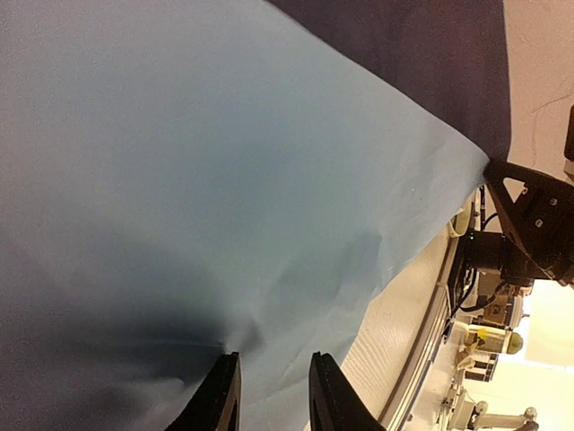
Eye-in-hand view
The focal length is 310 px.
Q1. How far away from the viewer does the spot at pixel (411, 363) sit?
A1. 0.309 meters

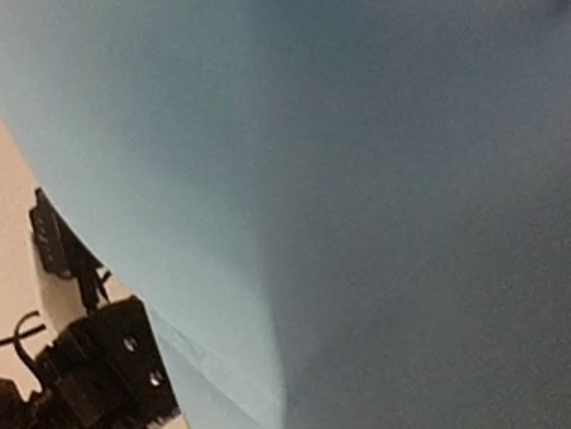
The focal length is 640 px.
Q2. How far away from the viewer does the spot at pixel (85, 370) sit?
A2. 0.306 meters

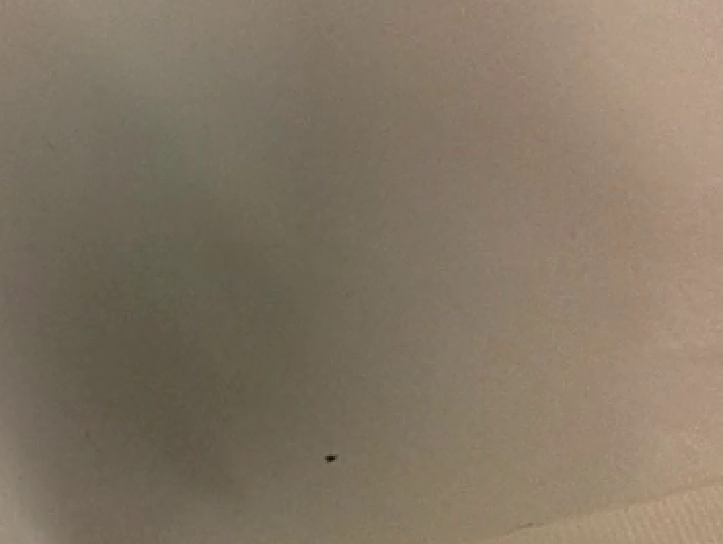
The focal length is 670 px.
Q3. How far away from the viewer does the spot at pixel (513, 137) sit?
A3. 0.089 meters

